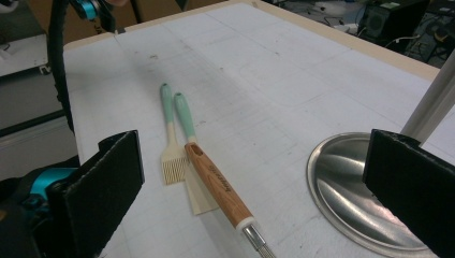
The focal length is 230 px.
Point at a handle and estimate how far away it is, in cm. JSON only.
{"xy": [234, 209], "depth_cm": 20.7}
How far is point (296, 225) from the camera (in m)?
0.22
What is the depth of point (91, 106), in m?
0.38
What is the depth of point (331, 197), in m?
0.24
